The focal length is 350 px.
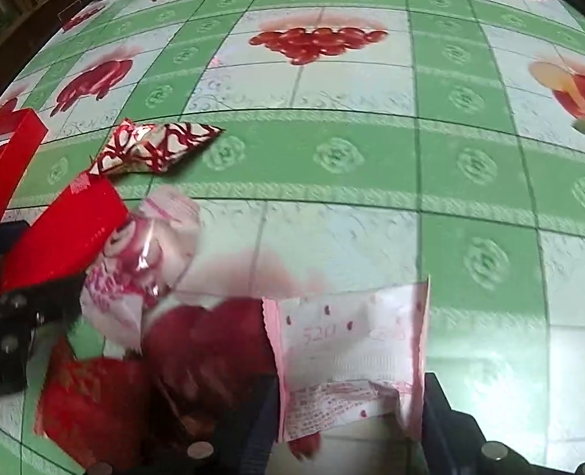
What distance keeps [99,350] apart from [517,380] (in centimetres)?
18.0

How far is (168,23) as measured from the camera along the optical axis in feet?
0.915

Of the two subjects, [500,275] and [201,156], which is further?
[201,156]

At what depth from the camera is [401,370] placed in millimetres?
96

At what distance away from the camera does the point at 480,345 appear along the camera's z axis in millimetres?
115

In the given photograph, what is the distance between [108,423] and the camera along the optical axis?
0.102 meters

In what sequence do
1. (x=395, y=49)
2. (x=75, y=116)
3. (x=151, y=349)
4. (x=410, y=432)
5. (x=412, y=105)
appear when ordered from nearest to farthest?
(x=410, y=432) < (x=151, y=349) < (x=412, y=105) < (x=395, y=49) < (x=75, y=116)

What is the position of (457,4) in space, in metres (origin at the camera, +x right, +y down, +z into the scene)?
(0.132, -0.214, 0.236)

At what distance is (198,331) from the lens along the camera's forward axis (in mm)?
136

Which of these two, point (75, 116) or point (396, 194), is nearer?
point (396, 194)

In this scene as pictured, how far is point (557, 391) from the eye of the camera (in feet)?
0.327

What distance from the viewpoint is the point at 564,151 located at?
0.495 feet

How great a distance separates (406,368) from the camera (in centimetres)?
9.6

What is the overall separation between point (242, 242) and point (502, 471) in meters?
0.127

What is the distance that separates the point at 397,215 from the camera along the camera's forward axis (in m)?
0.146

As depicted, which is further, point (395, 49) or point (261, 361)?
point (395, 49)

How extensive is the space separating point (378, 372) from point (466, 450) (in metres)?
0.038

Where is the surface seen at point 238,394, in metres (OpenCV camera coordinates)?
(-0.022, 0.058, 0.122)

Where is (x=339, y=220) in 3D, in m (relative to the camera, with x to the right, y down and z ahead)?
(0.020, -0.007, 0.149)

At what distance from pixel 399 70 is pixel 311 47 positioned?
0.202ft

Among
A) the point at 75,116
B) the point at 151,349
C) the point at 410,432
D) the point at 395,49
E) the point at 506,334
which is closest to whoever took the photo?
the point at 410,432

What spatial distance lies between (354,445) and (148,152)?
6.37 inches

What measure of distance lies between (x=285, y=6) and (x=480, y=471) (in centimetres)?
32.3
